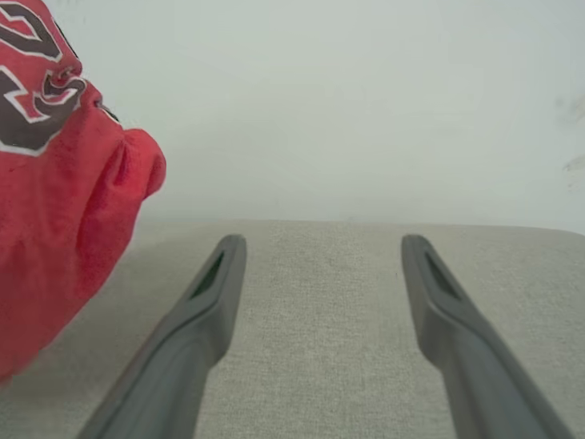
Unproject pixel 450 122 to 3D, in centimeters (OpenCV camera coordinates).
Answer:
(23.5, -14.4, 56.7)

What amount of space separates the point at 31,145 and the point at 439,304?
19.1 centimetres

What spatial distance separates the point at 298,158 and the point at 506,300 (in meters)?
0.374

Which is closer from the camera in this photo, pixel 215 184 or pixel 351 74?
pixel 351 74

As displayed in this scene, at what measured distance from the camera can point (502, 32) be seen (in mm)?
503

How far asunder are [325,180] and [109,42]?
0.367 m

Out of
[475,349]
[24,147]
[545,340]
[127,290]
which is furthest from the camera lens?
[127,290]

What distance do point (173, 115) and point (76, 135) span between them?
0.423m

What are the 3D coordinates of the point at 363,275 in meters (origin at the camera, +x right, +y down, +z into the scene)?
(0.068, 0.053, 0.370)

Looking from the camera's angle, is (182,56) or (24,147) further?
(182,56)

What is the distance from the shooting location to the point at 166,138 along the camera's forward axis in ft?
2.037

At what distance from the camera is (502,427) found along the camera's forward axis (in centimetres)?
5.9

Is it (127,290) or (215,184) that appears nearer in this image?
(127,290)

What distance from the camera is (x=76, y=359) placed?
294 mm

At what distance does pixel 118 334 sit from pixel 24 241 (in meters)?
0.150

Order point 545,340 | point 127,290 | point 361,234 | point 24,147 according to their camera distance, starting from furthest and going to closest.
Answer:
point 361,234 > point 127,290 > point 545,340 > point 24,147

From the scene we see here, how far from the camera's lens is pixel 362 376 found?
0.888ft

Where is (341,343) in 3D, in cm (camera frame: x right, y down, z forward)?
(3.7, 9.5, 29.7)

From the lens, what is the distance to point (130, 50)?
563mm

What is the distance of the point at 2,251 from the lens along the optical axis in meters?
0.184

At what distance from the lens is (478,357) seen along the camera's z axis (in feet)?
0.228

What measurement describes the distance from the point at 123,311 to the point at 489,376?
1.074 ft

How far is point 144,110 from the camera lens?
60.5 centimetres
